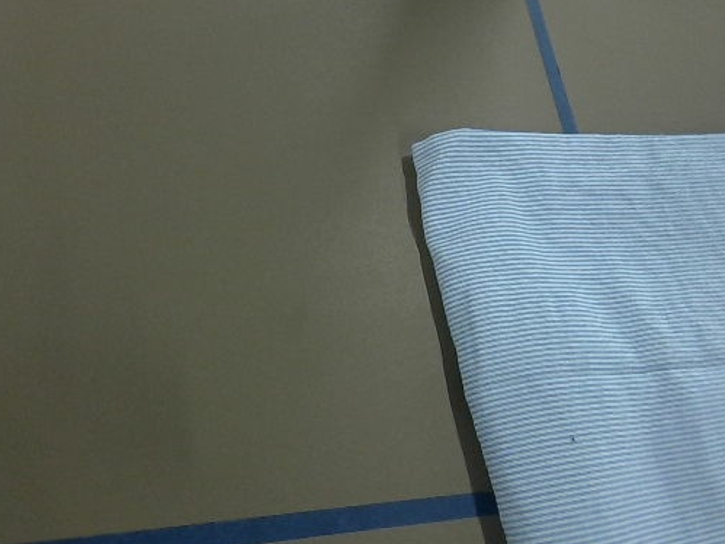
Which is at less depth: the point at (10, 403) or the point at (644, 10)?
The point at (10, 403).
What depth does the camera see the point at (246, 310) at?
~29.1 cm.
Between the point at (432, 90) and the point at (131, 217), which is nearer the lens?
The point at (131, 217).
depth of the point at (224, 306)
~29.0 cm.
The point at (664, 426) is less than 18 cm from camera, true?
No.
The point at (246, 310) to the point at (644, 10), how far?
~33.4 cm.
